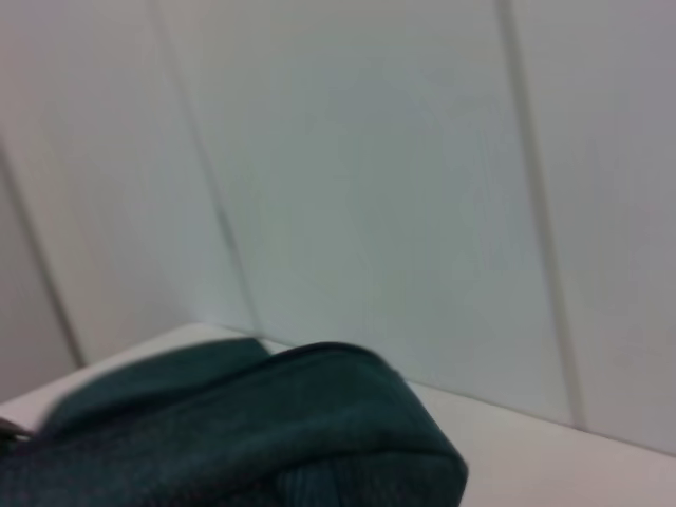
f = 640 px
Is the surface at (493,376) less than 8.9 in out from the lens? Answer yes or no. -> No
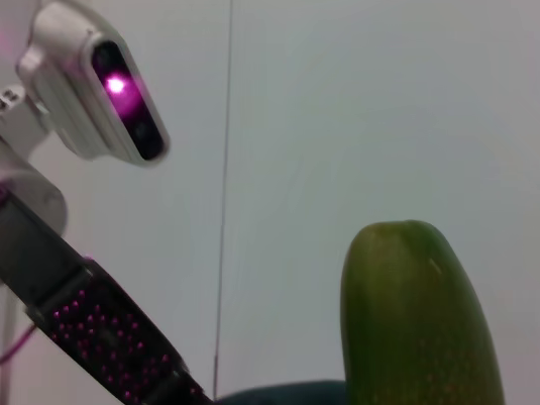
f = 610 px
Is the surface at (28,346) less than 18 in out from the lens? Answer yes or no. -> No
